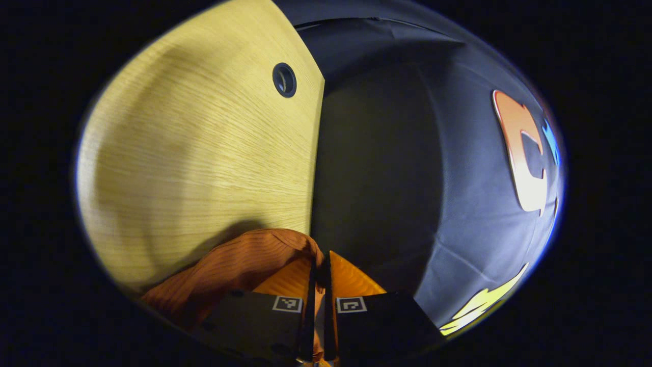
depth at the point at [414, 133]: 0.220 metres.
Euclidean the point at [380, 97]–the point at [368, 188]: 0.197 metres.
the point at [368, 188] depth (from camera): 0.242 metres.
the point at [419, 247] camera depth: 0.189 metres.
